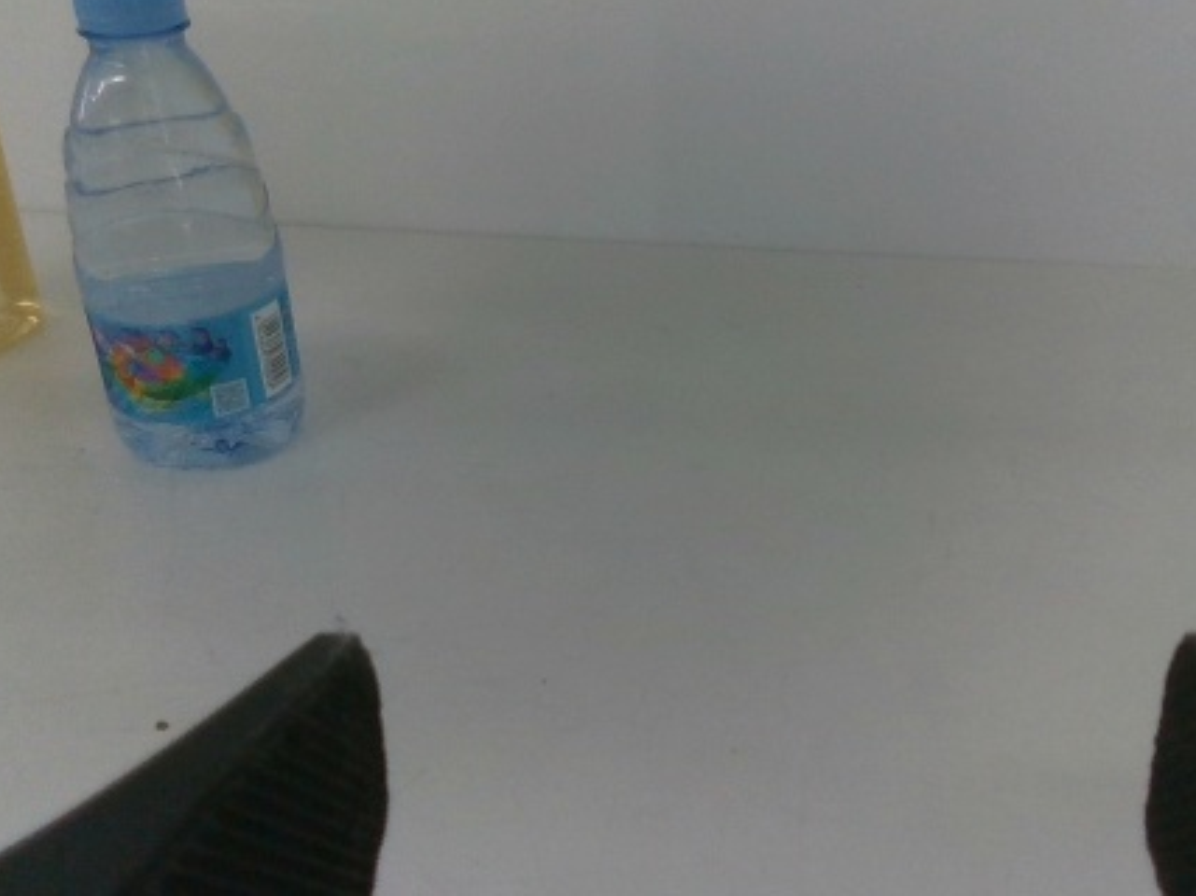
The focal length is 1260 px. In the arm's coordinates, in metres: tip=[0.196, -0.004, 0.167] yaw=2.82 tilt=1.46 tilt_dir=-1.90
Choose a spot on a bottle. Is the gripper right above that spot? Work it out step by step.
Bottle: pixel (172, 222)
Where the gripper would land: below the image
Gap right in the image ~ -0.173 m
Gap up in the image ~ 0.291 m
Image right, in the arm's axes = (cos(yaw), sin(yaw)) = (cos(2.82), sin(2.82)) = (-0.949, 0.316)
Image up, in the arm's axes = (-sin(yaw), cos(yaw)) = (-0.316, -0.949)
Move = gap right * image right + gap up * image up = -0.173 * (-0.949, 0.316) + 0.291 * (-0.316, -0.949) = (0.072, -0.331) m
Goal = tip + move = (0.196, -0.004) + (0.072, -0.331) = (0.268, -0.335) m
Distance to move = sqrt(0.072**2 + (-0.331)**2) = 0.339 m
Lined up (within 0.02 m)? 0.339 >= 0.02, so no
